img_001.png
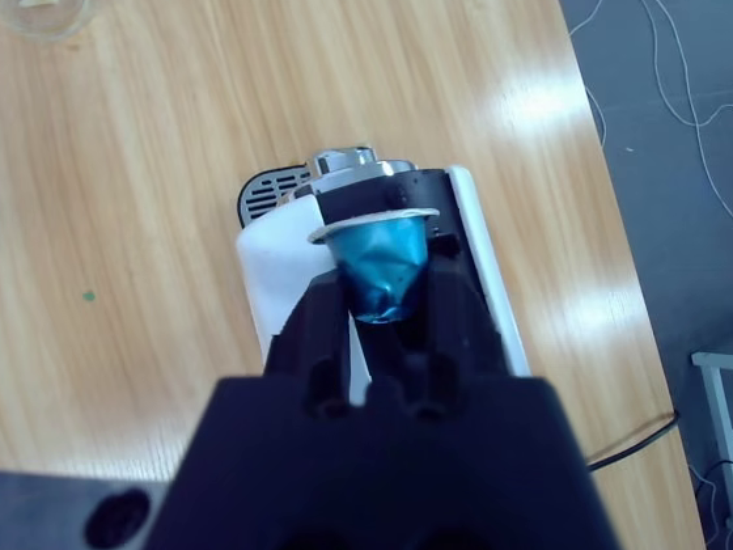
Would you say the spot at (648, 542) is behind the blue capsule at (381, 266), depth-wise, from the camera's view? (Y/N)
Y
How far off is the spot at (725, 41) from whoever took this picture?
About 173.3 cm from the camera.
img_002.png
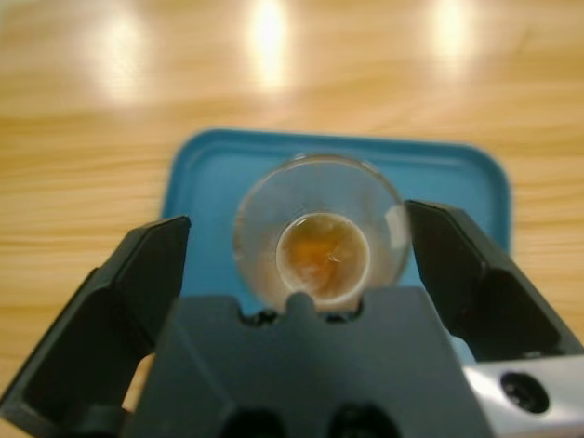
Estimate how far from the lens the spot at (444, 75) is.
Maybe 21.7 cm.
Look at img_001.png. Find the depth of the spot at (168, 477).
The camera is 29.3 cm from the spot at (168, 477).
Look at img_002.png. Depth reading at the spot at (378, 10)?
It's roughly 24.0 cm from the lens.
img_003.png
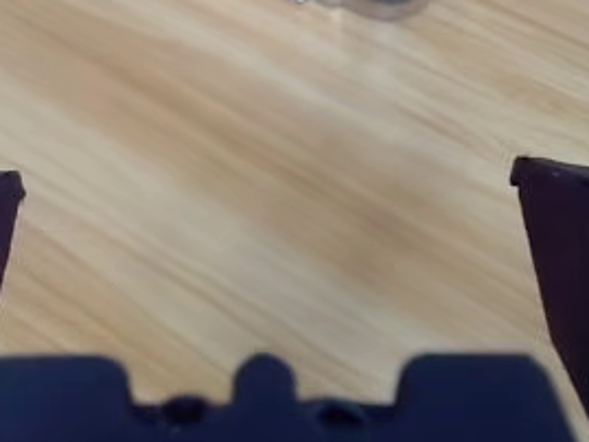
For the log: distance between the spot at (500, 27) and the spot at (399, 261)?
About 15.0 cm.
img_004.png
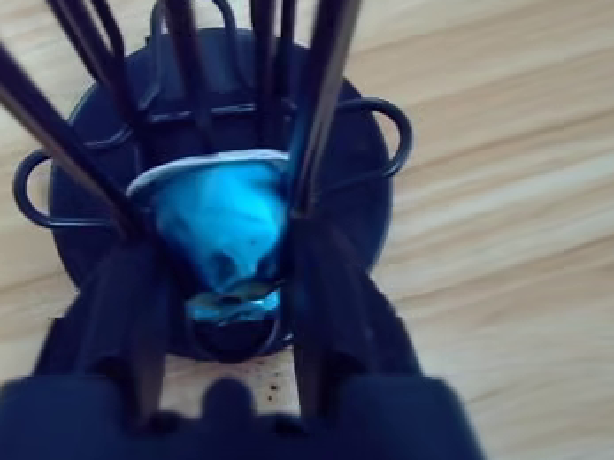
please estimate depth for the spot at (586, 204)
Somewhere near 18.2 cm.
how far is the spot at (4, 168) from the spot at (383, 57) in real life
It comes to 13.6 cm.
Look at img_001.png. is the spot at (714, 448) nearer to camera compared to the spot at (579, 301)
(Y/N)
N
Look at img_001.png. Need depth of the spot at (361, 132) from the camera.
Maybe 36.3 cm.
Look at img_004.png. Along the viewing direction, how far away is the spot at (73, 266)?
Somewhere near 15.8 cm.
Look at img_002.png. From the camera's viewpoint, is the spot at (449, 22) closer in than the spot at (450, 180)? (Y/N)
N
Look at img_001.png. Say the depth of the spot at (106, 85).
The spot at (106, 85) sits about 31.0 cm away.
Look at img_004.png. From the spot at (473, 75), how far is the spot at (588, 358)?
Somewhere around 9.8 cm.
